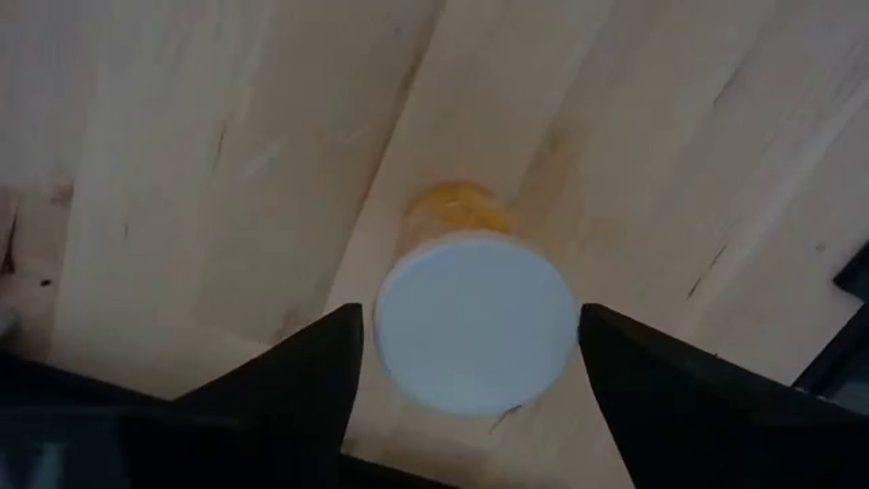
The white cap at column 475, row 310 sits 0.3 in from the gripper's fingertips.
